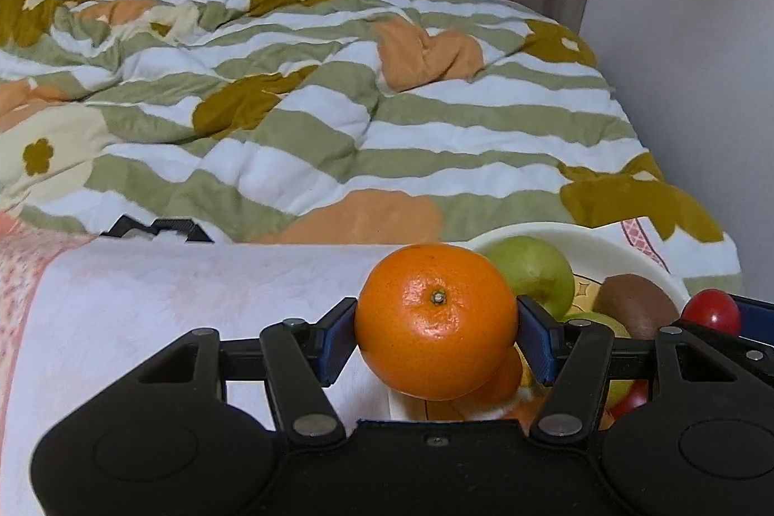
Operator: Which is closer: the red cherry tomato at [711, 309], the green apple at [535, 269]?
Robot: The red cherry tomato
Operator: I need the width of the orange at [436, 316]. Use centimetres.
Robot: 5.3 centimeters
